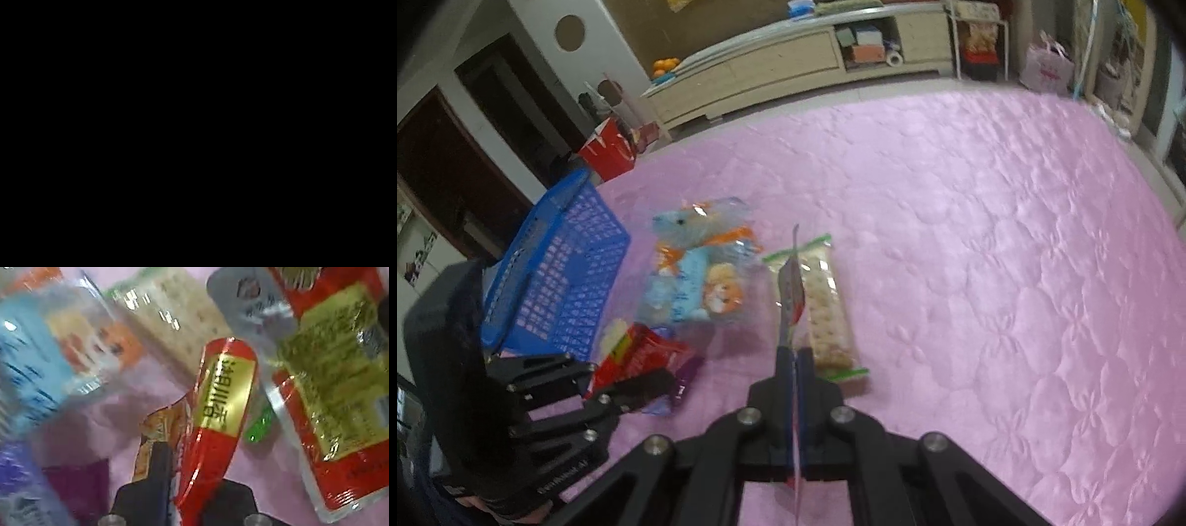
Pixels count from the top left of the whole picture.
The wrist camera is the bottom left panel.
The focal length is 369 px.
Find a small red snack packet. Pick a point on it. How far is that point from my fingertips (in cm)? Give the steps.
Where the fingertips would meet: at (181, 450), depth ≈ 13.1 cm
Small red snack packet: at (217, 409), depth ≈ 9.4 cm
Forward = object depth − fingertip depth = 9.4 − 13.1 = -3.7 cm
Right of the fingertips ≈ 0.9 cm
Down from the fingertips ≈ -2.0 cm
Straight-line distance = √(forward² + right² + down²) = √((-3.7)² + 0.9² + (-2.0)²) = 4.3 cm
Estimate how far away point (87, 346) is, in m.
0.156
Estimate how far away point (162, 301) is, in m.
0.215
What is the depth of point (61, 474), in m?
0.159
